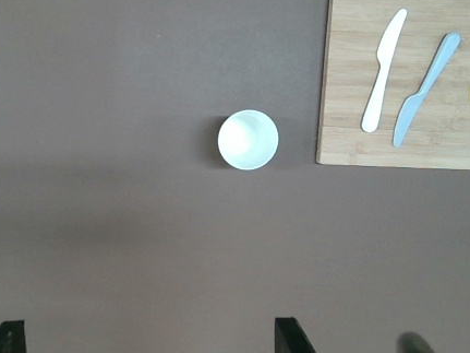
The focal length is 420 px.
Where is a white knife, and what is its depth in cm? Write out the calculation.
Pixel: (387, 46)
Opposite edges: (366, 131), (397, 12)
Span in pixels = √((397 − 366)² + (131 − 12)²) = 123 px
Actual span ≈ 16.9 cm
Depth = focal length × actual span ÷ span in pixels = 420 × 16.9 ÷ 123 = 57.7 cm
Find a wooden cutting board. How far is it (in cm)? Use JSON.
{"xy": [453, 136], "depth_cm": 60.7}
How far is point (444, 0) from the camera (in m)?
0.578
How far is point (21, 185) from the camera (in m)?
0.621
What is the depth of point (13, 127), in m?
0.609
